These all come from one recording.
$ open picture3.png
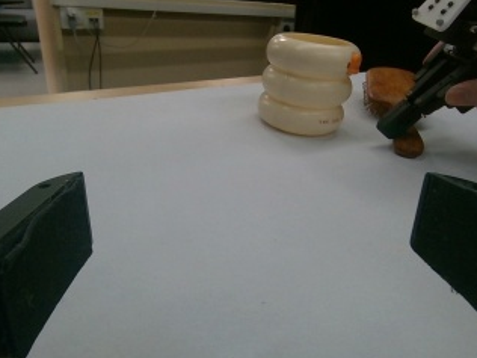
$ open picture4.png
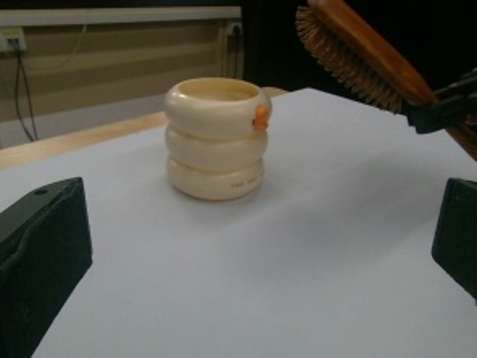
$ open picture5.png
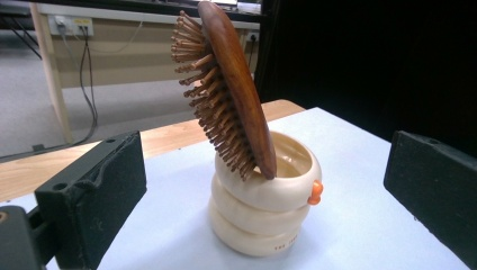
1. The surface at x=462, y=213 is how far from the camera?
68 millimeters
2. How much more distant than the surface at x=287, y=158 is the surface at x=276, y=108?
366 millimeters
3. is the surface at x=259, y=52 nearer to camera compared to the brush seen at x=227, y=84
No
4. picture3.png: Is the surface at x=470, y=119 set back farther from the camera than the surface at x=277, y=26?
No
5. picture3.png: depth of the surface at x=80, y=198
83 millimeters
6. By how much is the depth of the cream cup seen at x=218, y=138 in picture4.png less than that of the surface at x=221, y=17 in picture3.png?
1368 millimeters
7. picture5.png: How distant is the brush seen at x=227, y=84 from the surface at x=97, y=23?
1379 millimeters
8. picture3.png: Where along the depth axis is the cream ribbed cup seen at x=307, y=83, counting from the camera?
350 millimeters
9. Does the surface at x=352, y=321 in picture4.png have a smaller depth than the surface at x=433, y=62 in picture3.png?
Yes
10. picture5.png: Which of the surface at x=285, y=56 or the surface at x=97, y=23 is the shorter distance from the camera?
The surface at x=97, y=23
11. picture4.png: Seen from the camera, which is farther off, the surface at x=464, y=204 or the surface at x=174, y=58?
The surface at x=174, y=58
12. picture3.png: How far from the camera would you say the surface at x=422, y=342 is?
171 millimeters
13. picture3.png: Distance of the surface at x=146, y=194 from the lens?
249 millimeters
